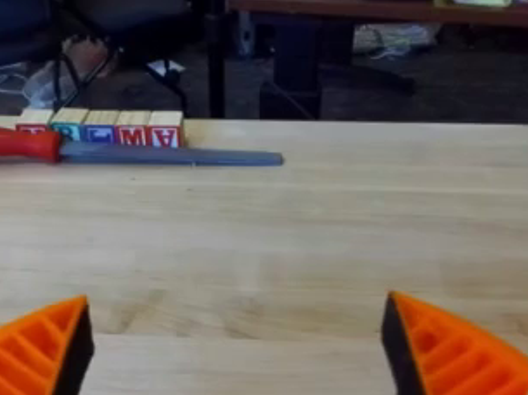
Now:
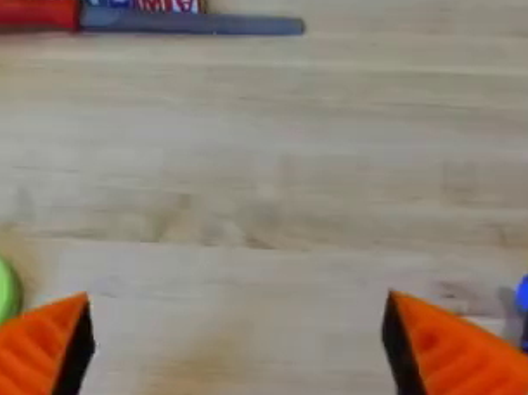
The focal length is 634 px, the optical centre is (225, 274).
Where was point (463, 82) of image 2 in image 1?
[447, 198]
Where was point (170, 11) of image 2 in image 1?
[150, 145]
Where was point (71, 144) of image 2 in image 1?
[35, 248]
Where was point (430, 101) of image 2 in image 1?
[416, 212]
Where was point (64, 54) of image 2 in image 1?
[40, 179]
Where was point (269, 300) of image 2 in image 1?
[254, 390]
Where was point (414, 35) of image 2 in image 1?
[391, 165]
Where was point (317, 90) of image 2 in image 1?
[299, 205]
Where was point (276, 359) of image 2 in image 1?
out of view
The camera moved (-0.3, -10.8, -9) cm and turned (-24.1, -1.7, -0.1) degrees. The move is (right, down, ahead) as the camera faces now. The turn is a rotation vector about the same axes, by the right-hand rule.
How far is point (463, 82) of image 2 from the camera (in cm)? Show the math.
Match in image 1: (447, 198)
Lens distortion: small
Without the rotation = (447, 198) rotated by (24.1, 1.7, 0.1) degrees = (506, -108)
Disparity in y = -108 − 82 = -190 px
Pixels from centre = -108 − 274 = -382 px
Depth = (focal length × move down − pixels from centre × move ahead) / disparity = (634 × (-10.8) − (-382) × (-9)) / (-190) = (-6847.2 − 3438) / (-190) = -10285.2 / (-190) = 54.1 cm
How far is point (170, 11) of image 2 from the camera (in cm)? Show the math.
Match in image 1: (150, 145)
Lens distortion: small
Without the rotation = (150, 145) rotated by (24.1, 1.7, 0.1) degrees = (156, -179)
Disparity in y = -179 − 11 = -190 px
Pixels from centre = -179 − 274 = -453 px
Depth = (focal length × move down − pixels from centre × move ahead) / disparity = (634 × (-10.8) − (-453) × (-9)) / (-190) = (-6847.2 − 4077) / (-190) = -10924.2 / (-190) = 57.5 cm
